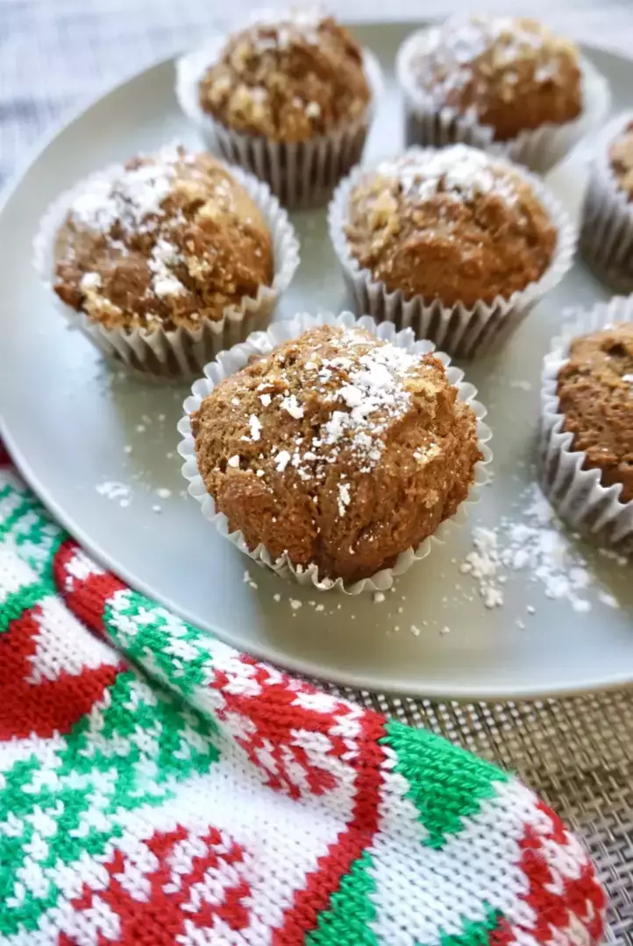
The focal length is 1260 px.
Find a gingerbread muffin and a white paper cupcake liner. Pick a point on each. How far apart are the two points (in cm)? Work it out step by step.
Gingerbread muffin: at (335, 450), depth ≈ 26.6 cm
White paper cupcake liner: at (266, 346), depth ≈ 30.0 cm
Difference in the image plane ≈ 3.0 cm
Depth difference = 30.0 - 26.6 = 3.4 cm
Total distance = √(difference in the image plane² + depth difference²) = √(3.0² + 3.4²) = 4.5 cm
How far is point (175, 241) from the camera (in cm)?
31.0
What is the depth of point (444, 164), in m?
0.323
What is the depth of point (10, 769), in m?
0.265
